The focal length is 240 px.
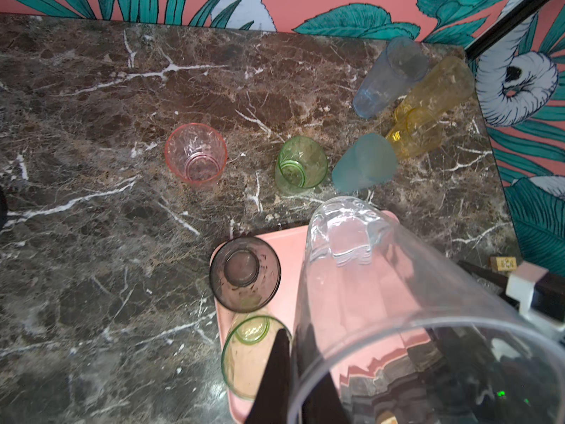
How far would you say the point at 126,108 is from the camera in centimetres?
42.4

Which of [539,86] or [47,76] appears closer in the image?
[47,76]

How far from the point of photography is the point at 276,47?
1.653 feet

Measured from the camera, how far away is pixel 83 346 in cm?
36.4

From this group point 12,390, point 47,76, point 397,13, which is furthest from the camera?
point 397,13

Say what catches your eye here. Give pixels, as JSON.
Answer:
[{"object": "pink glass", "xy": [196, 154]}]

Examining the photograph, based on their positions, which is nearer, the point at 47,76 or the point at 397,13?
the point at 47,76

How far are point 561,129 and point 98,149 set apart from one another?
95.5 centimetres

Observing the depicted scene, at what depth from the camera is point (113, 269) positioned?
0.385 meters

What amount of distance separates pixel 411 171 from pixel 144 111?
0.555 metres

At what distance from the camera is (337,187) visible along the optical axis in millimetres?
475

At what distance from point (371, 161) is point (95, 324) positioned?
0.481 m

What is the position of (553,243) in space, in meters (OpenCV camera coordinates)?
(0.668, 0.073, 0.553)

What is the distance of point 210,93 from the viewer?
0.459m

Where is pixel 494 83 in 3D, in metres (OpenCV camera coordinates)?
(0.599, -0.338, 0.629)

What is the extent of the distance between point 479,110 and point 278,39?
554mm

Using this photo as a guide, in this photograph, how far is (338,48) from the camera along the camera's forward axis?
0.539 metres

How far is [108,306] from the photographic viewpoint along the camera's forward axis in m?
0.377
